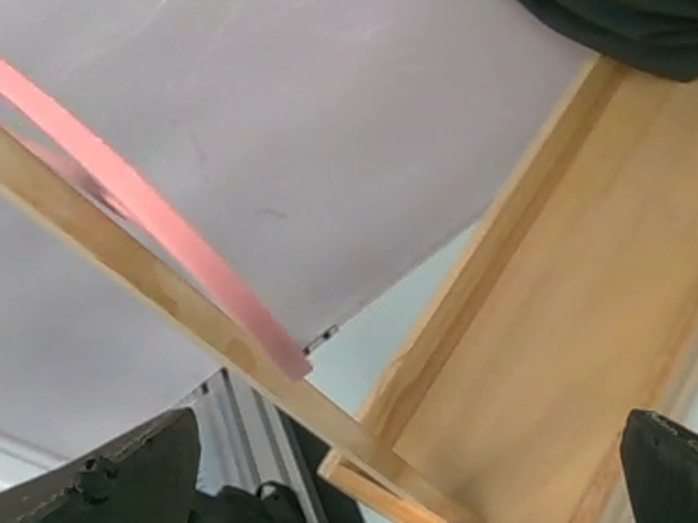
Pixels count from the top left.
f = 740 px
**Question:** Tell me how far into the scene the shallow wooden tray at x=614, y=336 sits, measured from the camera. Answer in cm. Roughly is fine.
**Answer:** Roughly 58 centimetres.

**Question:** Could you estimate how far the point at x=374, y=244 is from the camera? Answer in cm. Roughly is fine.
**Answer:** Roughly 84 centimetres.

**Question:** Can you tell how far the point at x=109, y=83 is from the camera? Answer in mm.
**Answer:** Roughly 671 millimetres.

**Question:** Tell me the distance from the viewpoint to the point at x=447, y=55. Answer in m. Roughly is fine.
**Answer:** Roughly 0.75 metres.

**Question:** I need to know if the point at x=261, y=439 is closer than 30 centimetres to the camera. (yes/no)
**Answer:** No.

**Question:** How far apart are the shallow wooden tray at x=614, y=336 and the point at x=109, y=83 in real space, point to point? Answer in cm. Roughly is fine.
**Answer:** Roughly 48 centimetres.

